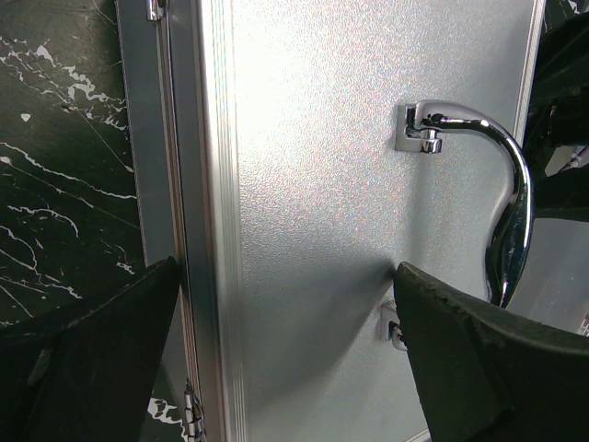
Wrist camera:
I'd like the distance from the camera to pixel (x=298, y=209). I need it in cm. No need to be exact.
about 12 cm
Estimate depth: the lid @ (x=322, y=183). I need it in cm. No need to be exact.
about 12 cm
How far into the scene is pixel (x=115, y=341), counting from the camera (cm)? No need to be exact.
about 10 cm
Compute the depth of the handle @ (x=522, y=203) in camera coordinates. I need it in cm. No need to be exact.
about 13 cm
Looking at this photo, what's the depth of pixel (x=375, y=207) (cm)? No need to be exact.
about 14 cm
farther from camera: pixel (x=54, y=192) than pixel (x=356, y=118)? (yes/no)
yes
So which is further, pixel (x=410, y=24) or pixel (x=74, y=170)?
pixel (x=74, y=170)
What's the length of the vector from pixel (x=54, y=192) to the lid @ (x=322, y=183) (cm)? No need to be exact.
about 18 cm
